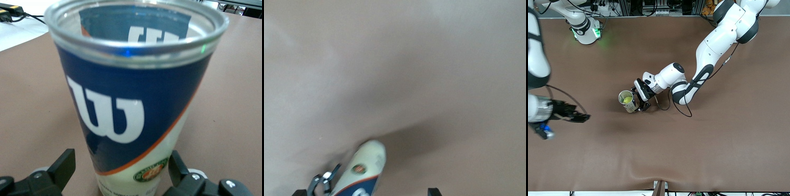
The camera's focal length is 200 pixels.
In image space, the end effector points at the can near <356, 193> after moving down.
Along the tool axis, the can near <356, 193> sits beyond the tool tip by 0.174 m.
